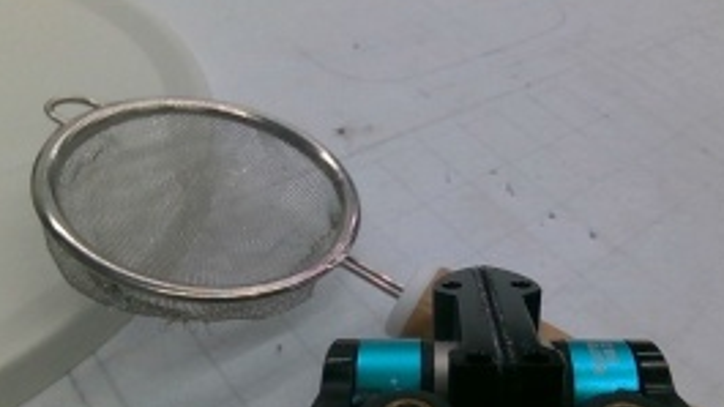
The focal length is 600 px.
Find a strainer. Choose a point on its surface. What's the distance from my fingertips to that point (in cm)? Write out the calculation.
Where the fingertips would meet: pixel (474, 331), depth: about 11.4 cm
Strainer: pixel (195, 203), depth: about 13.4 cm
Forward = object depth - fingertip depth = 13.4 - 11.4 = 2.0 cm
Right of the fingertips: about -6.1 cm
Down from the fingertips: about -2.8 cm
Total distance = sqrt(forward^2 + right^2 + down^2) = sqrt(2.0^2 + (-6.1)^2 + (-2.8)^2) = 7.0 cm
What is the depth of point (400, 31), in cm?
25.5
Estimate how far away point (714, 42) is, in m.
0.306
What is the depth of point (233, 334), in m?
0.144
